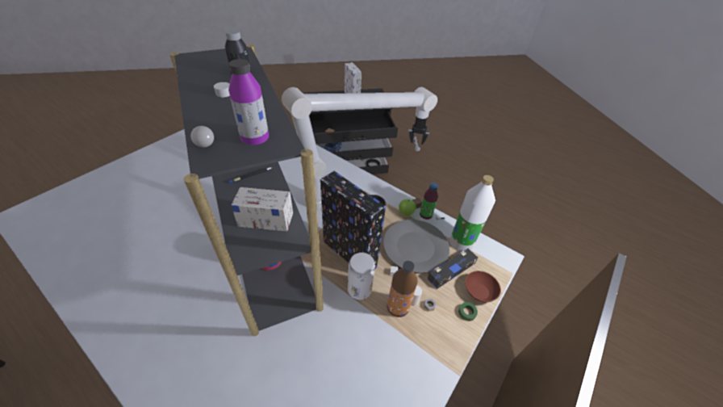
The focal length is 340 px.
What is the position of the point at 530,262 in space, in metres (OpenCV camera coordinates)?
(1.006, 0.348, 2.000)

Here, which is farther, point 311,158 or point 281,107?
point 281,107

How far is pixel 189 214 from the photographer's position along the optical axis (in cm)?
125.9

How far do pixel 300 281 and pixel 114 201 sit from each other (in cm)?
82.2

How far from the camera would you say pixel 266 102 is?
72.1 centimetres

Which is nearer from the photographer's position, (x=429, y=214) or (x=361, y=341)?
(x=361, y=341)

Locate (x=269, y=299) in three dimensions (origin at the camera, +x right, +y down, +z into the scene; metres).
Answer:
(-0.280, 0.292, 1.027)

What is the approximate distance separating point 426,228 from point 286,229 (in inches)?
23.32

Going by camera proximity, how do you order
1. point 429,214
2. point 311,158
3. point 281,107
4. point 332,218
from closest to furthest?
point 311,158 → point 281,107 → point 332,218 → point 429,214

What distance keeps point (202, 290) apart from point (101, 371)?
0.30 metres

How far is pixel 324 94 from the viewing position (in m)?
1.04

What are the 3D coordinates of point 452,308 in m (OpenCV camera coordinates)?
(0.281, 0.326, 1.040)

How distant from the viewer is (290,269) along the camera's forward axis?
1.10 meters

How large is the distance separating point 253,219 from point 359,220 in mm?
286

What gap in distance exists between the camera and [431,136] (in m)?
2.88

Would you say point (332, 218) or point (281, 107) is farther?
point (332, 218)

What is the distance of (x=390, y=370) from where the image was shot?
90.5 centimetres

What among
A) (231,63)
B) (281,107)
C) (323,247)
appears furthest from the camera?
(323,247)

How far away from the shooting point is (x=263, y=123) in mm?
599

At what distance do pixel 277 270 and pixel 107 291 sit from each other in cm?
50.9

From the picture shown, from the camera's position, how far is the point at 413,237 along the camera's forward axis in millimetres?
1225

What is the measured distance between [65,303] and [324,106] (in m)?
0.97

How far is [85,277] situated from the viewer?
1.06m
